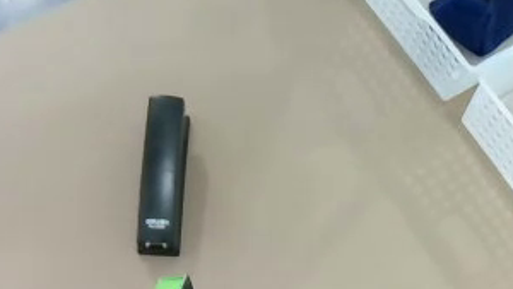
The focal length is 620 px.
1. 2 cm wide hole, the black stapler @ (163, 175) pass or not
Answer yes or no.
No.
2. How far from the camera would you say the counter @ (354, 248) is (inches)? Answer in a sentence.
The counter @ (354, 248) appears at a camera distance of 19.2 in.
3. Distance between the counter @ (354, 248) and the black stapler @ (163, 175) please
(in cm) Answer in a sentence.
The estimated distance from the black stapler @ (163, 175) to the counter @ (354, 248) is 16.3 cm.
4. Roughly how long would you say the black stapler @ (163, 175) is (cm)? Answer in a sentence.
Physically, the black stapler @ (163, 175) is about 11.8 cm in length.
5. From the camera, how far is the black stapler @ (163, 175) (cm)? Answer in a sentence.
The range from the camera to the black stapler @ (163, 175) is 43.8 cm.
